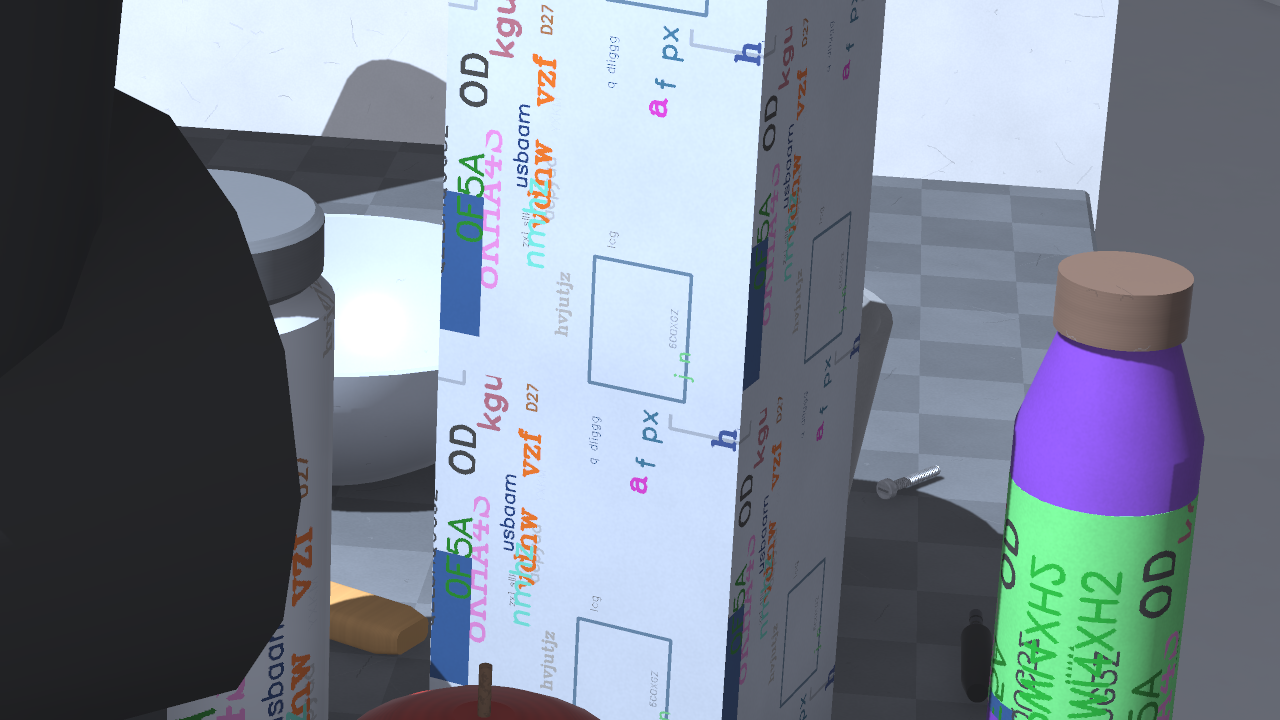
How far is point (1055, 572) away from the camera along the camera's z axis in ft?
2.407

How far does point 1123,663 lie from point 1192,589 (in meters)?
2.117

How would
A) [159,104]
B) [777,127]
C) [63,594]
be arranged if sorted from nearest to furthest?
[63,594] < [777,127] < [159,104]

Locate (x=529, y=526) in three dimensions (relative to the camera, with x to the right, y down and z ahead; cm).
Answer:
(-2.4, 3.6, 71.3)

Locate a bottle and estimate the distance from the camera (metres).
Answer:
[1101,502], 0.724 metres

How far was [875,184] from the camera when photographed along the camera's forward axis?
1.188 m

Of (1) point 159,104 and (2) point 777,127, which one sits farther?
(1) point 159,104

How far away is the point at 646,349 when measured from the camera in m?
0.687

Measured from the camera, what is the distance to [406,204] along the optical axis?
3.742 feet

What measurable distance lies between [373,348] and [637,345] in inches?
11.55

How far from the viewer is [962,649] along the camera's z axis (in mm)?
814

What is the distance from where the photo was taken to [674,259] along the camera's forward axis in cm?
67.7

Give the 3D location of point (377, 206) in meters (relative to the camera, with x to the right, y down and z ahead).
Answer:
(-0.091, -0.053, 1.137)

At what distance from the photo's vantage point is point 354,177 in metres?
1.166

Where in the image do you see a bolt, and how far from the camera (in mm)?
(892,486), 912 mm

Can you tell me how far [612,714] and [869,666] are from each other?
115mm

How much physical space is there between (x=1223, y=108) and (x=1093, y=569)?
3588mm

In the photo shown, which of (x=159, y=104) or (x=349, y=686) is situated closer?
(x=349, y=686)

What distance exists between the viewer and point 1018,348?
1034 millimetres
